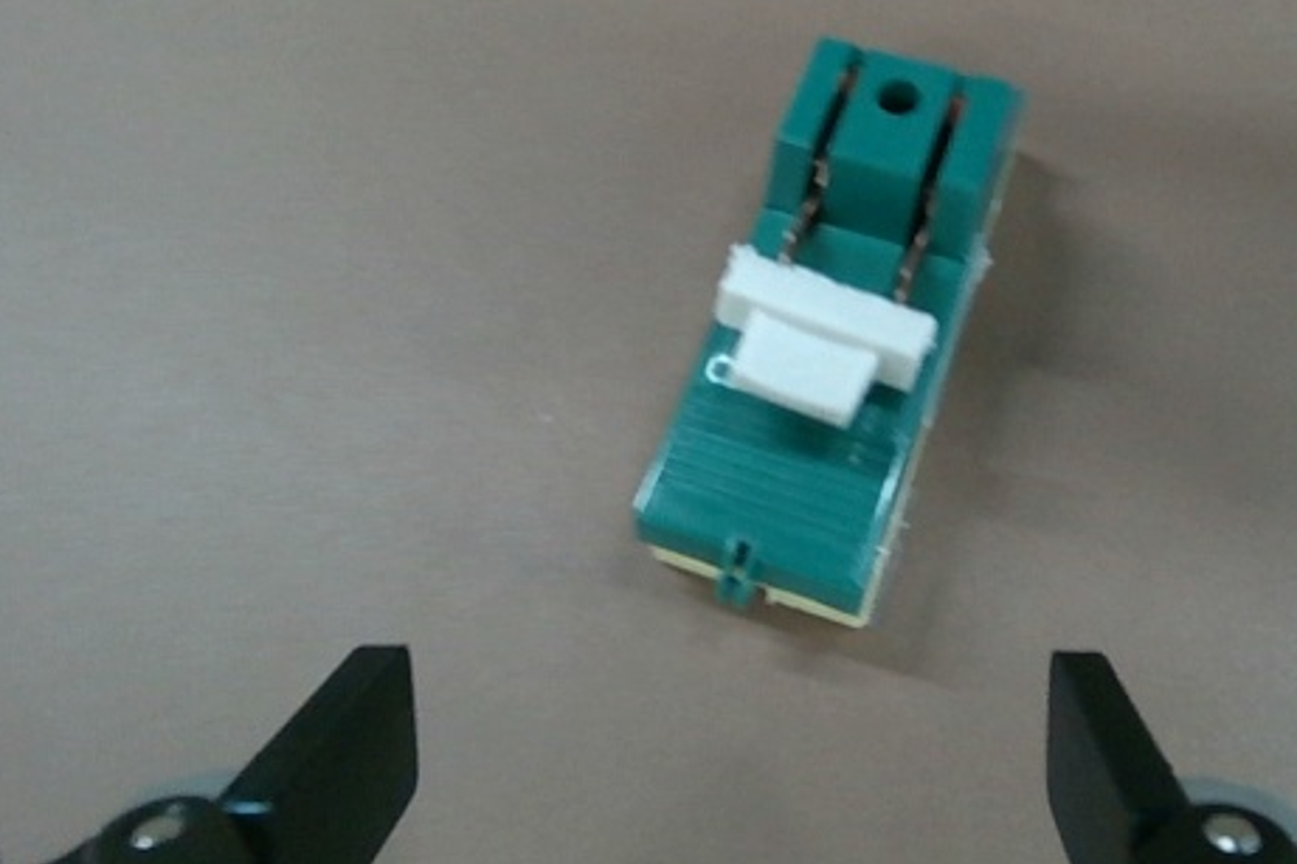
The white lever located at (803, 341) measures 24 mm across.
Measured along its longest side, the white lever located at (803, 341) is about 37 mm.
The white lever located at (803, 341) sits 190 mm from the camera.
